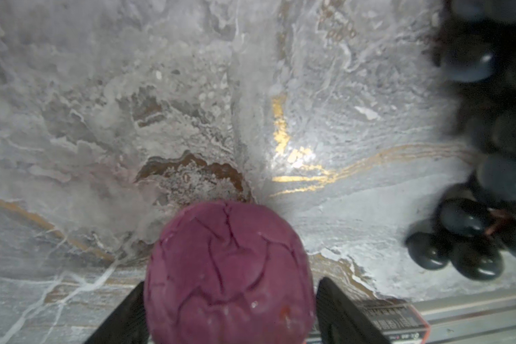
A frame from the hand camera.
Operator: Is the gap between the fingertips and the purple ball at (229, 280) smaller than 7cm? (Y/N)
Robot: Y.
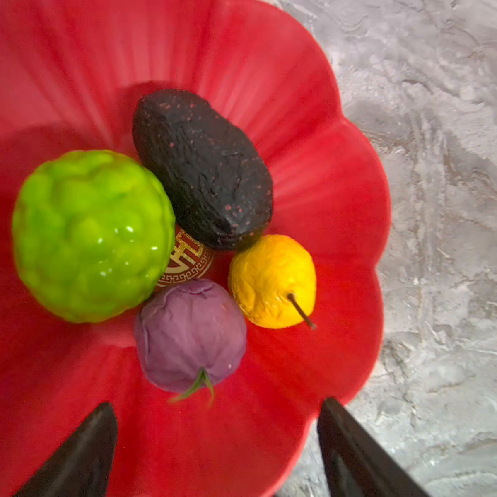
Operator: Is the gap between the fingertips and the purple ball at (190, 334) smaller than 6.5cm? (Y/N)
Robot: Y.
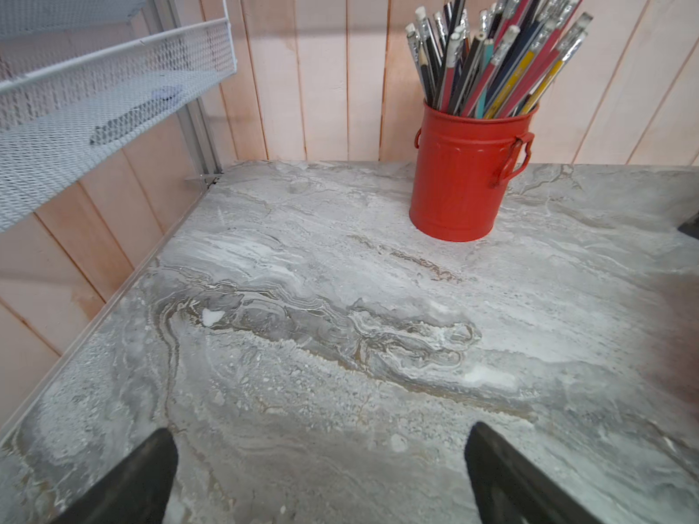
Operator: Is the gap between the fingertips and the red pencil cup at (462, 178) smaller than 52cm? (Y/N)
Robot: Y.
